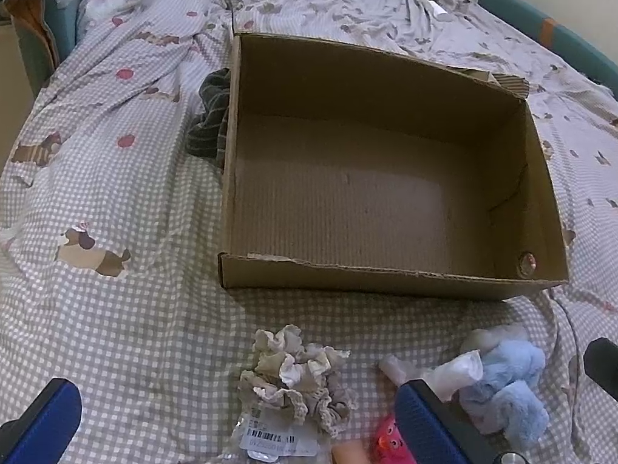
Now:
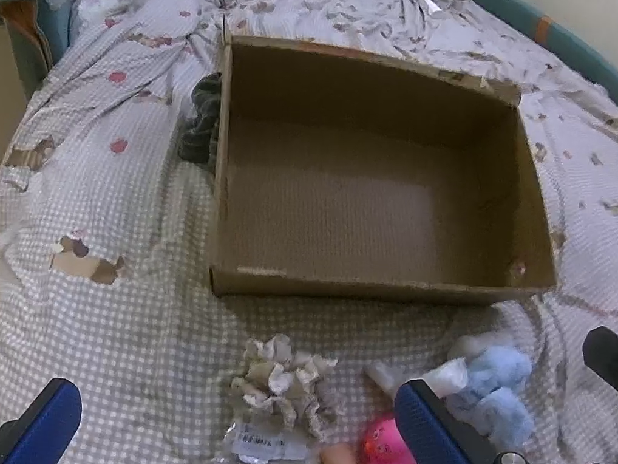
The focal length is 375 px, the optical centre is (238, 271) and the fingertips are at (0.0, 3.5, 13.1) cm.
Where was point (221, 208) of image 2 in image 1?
[229, 200]
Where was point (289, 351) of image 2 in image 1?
[300, 343]
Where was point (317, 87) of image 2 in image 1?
[325, 80]
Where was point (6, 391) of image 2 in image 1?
[7, 384]
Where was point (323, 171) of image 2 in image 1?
[333, 165]
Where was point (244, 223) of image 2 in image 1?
[253, 215]
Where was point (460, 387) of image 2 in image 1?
[475, 380]
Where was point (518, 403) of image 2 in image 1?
[533, 397]
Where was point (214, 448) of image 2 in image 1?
[222, 444]
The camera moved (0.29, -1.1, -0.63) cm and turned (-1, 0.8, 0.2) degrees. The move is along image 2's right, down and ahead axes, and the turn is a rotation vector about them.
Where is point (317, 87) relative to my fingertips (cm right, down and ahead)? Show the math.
Same point in image 1: (325, 80)
Lens distortion: too large to triangulate
Depth by eye ≈ 29.4 cm
Right of the camera ≈ 6.9 cm
Down from the camera ≈ -16.1 cm
From the fingertips = (right, down, depth) - fingertips = (6.9, -16.1, 29.4) - (0.0, 3.5, 13.1) = (6.9, -19.6, 16.3) cm
Would closing now pinch that exact spot? no
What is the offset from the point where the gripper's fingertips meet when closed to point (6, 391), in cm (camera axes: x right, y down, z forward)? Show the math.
Same point in image 1: (7, 384)
Lens distortion: too large to triangulate
Depth by eye ≈ 23.7 cm
Right of the camera ≈ -17.8 cm
Down from the camera ≈ 9.2 cm
From the fingertips = (right, down, depth) - fingertips = (-17.8, 9.2, 23.7) - (0.0, 3.5, 13.1) = (-17.8, 5.7, 10.6) cm
Would closing now pinch that exact spot? no
